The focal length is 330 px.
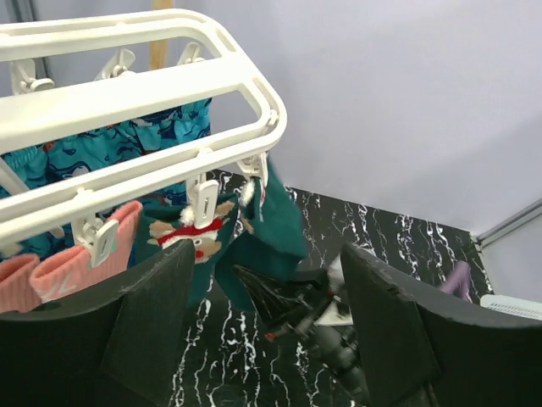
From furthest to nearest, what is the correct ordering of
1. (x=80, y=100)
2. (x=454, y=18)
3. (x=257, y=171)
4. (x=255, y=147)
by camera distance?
(x=454, y=18), (x=257, y=171), (x=255, y=147), (x=80, y=100)

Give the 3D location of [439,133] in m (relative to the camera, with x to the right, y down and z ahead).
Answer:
(0.357, -0.156, 0.699)

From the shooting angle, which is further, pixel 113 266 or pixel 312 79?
pixel 312 79

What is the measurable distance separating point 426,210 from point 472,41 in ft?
1.608

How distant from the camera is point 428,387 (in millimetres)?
71

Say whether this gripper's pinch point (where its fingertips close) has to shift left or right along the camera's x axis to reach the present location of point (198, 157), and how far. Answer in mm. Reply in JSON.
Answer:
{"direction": "left", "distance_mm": 43}

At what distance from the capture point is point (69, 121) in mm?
178

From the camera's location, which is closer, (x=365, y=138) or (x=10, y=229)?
(x=10, y=229)

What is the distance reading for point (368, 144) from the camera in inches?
28.67

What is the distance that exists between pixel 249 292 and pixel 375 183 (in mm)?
553

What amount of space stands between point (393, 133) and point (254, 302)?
0.497 m

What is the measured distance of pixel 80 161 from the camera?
268 millimetres

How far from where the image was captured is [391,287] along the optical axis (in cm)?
9.1

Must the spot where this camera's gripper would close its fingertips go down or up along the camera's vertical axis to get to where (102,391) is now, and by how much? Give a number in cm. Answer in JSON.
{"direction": "down", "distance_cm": 2.2}

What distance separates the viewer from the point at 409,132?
2.291ft

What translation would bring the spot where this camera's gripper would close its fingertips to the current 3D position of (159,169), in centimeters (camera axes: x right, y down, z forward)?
(-6.2, -4.1, 3.9)

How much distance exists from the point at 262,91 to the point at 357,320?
0.555 ft

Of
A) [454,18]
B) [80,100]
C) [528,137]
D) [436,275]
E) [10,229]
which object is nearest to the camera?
[10,229]

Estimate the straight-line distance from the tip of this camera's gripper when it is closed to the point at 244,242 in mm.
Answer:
231

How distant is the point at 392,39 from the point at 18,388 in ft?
2.044

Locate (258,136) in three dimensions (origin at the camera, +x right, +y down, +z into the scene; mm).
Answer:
(-9, -49, 230)

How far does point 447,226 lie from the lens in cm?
97.7

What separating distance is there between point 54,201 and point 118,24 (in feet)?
0.460

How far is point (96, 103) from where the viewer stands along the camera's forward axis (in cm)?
18.6

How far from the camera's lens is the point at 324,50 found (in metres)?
0.558

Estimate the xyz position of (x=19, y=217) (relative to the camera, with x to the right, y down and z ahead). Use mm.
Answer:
(-114, 5, 148)

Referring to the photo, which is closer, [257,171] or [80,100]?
[80,100]
